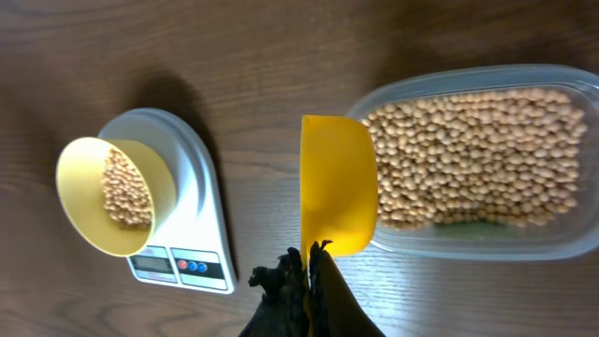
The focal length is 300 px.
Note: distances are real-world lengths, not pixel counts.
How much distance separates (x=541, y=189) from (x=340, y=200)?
0.173 meters

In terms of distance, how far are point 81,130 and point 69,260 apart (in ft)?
0.722

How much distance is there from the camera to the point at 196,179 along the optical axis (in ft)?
0.991

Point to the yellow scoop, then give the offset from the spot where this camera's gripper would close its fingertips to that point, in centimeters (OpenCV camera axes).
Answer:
(337,183), offset (1.5, -2.9, 1.6)

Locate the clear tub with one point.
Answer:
(477, 159)

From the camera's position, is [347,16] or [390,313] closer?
[347,16]

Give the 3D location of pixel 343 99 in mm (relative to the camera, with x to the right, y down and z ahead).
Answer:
(42, -60, 271)

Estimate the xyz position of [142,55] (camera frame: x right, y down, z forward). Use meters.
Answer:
(-0.167, -0.121, 0.327)

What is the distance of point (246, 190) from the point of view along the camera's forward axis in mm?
327

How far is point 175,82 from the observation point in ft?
1.057

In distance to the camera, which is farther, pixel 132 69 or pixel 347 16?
pixel 132 69

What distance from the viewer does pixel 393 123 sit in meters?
0.209

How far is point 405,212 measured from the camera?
8.78 inches

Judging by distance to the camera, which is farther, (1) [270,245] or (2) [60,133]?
(2) [60,133]

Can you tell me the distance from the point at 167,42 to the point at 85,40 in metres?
0.116

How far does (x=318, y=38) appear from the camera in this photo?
264 millimetres

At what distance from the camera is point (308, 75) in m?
0.275

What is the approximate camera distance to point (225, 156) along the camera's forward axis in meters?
0.325

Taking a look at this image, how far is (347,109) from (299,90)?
0.048 metres
